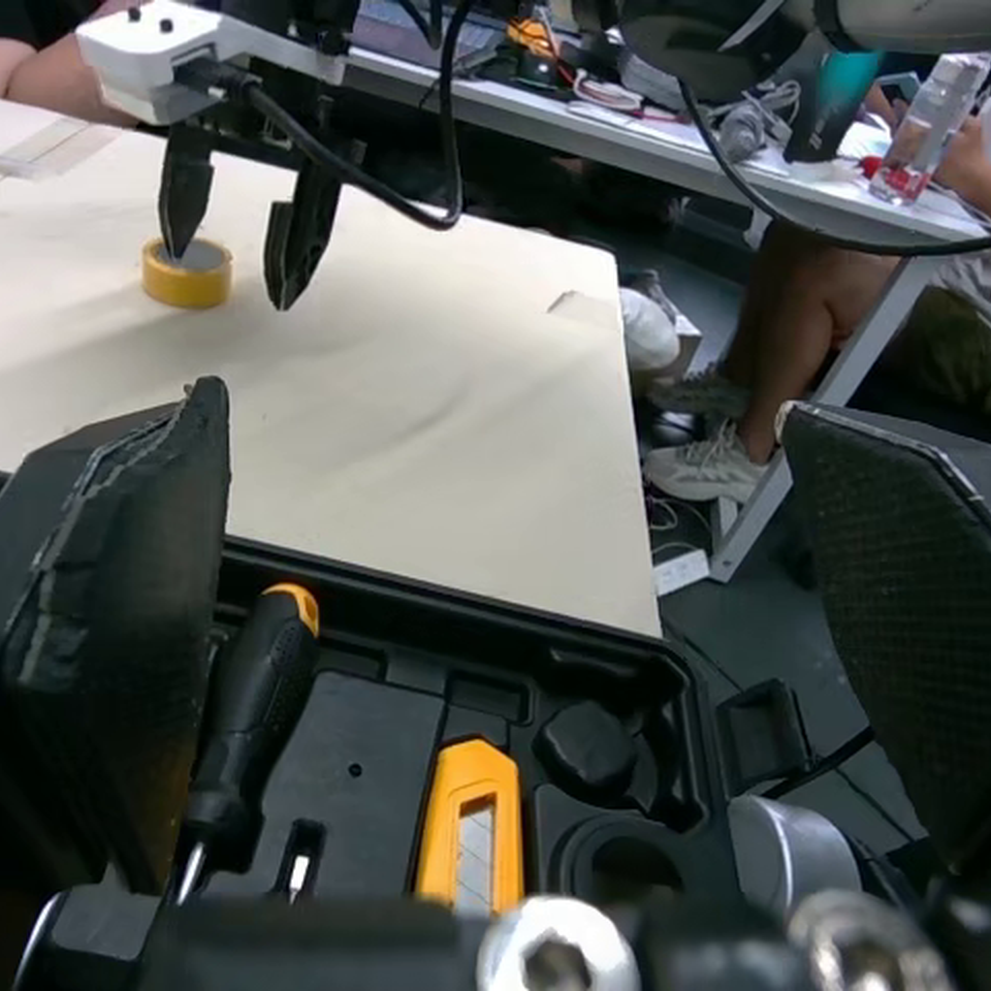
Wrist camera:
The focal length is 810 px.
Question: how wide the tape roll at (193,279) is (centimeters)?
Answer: Roughly 4.3 cm.

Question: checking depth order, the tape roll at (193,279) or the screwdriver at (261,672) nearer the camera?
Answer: The screwdriver.

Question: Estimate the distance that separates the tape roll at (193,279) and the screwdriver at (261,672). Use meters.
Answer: Roughly 0.254 m.

